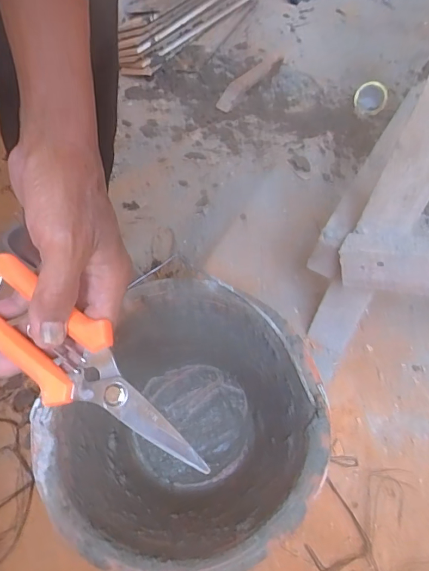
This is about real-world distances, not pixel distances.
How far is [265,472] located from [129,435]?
7.05 inches

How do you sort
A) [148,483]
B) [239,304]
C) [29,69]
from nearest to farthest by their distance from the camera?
[29,69] → [239,304] → [148,483]

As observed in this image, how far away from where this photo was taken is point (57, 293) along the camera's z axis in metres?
0.232

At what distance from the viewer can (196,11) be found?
1097 millimetres

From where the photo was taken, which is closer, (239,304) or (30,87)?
(30,87)

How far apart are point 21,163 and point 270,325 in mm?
248

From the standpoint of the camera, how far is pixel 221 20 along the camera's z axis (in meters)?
1.175

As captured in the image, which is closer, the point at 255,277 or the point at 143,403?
the point at 143,403

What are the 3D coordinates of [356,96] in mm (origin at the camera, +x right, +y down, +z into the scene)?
(343, -458, 990)

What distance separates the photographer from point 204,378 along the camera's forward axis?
0.524 meters

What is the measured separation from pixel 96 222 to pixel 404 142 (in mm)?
325

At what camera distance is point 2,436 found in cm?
51.1

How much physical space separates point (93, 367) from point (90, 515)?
0.180 m

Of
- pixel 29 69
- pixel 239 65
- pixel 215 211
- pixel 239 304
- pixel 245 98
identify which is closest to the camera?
pixel 29 69

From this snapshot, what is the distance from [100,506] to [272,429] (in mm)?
183

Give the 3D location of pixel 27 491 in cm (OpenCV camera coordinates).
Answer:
(-21.2, 23.4, 46.4)

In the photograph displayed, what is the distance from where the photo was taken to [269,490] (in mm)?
374

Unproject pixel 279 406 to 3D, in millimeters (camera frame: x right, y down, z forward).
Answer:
(66, 125, 421)

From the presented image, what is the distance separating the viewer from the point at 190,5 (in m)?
1.075

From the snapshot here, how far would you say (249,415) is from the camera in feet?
1.650

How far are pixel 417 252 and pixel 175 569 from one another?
366mm

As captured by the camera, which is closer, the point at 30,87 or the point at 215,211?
the point at 30,87

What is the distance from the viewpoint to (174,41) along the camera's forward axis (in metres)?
1.064
